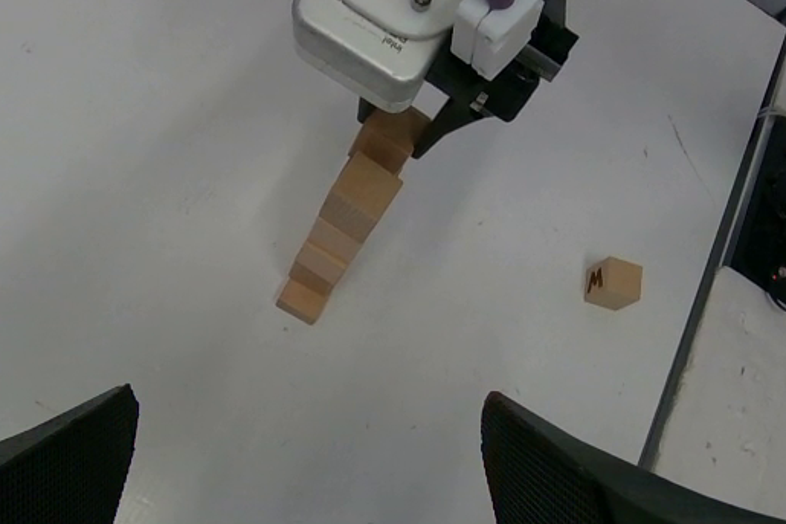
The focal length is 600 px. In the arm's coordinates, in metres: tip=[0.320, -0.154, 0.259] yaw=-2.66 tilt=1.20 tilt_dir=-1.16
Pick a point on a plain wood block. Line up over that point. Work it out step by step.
Plain wood block: at (302, 303)
Going straight down, the gripper lands at: (243, 476)
Offset right in the picture ≈ 0.034 m
Offset up in the picture ≈ 0.117 m
Picture right, in the arm's axes = (cos(yaw), sin(yaw)) = (cos(-2.66), sin(-2.66)) = (-0.886, -0.463)
Picture up, in the arm's axes = (-sin(yaw), cos(yaw)) = (0.463, -0.886)
Move = offset right * picture right + offset up * picture up = 0.034 * (-0.886, -0.463) + 0.117 * (0.463, -0.886) = (0.024, -0.119) m
Goal = tip + move = (0.320, -0.154) + (0.024, -0.119) = (0.344, -0.273) m
Distance to move = sqrt(0.024^2 + (-0.119)^2) = 0.121 m
Already lined up (within 0.02 m)? 0.121 >= 0.02, so no
